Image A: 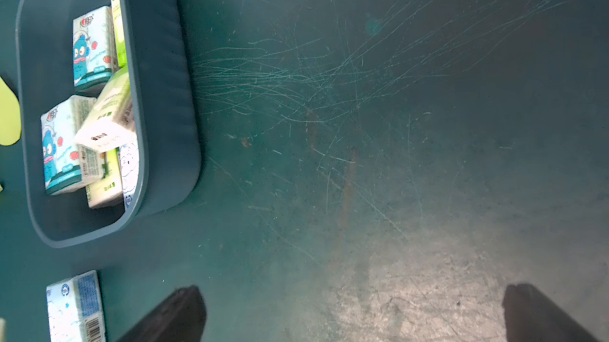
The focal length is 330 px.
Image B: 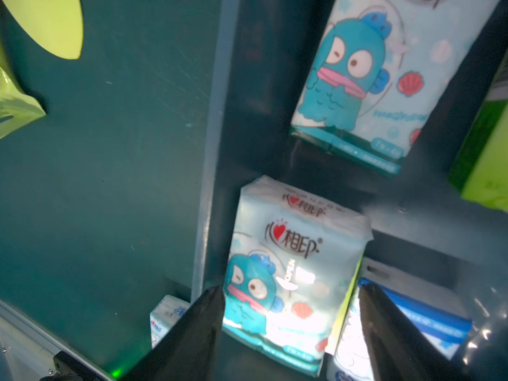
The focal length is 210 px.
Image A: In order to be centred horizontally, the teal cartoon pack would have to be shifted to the right.
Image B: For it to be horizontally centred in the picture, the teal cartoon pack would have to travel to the left.
